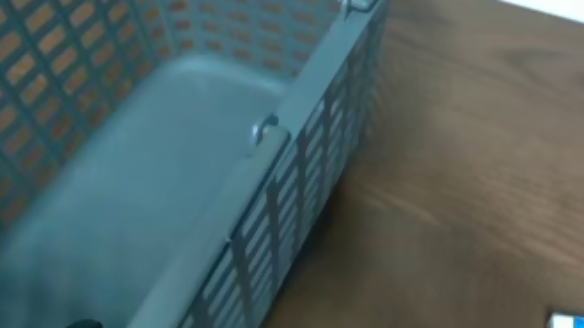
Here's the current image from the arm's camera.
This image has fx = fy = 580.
In this photo, of the spot at (414, 31) and the spot at (316, 20), the one closer to the camera is the spot at (316, 20).
The distance between the lens and the spot at (292, 77) is 587mm.
The z-distance from the camera to the spot at (123, 34) is 558mm.
The range from the camera to the spot at (45, 158) is 523mm.
The direct distance between the spot at (535, 281) and the spot at (45, 158) works out to 439mm.
In this image, the depth of the spot at (405, 39) is roughly 673mm.
From the viewpoint of this photo, the spot at (535, 281) is 487mm away.
